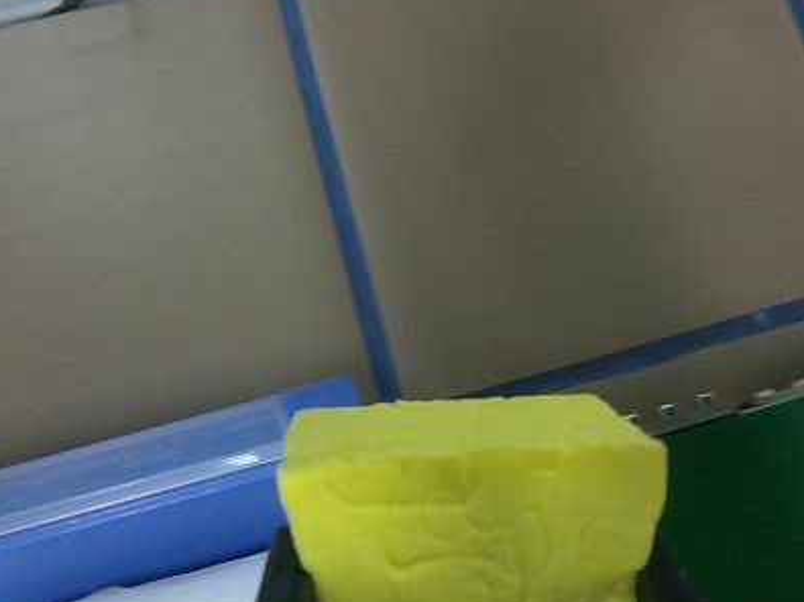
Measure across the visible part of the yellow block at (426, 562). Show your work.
Real span ~ 4.8 cm
Opposite edges: (304, 562), (644, 562)
Span in pixels = 644 - 304 = 340 px
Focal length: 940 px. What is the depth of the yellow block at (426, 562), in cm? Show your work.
Distance from the camera = focal length * real span / span in pixels = 940 * 4.8 / 340 = 13.3 cm
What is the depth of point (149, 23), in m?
0.453
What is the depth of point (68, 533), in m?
0.307
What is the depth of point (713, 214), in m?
0.422
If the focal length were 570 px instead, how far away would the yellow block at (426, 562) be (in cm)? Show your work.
Distance from the camera = focal length * real span / span in pixels = 570 * 4.8 / 340 = 8.0 cm
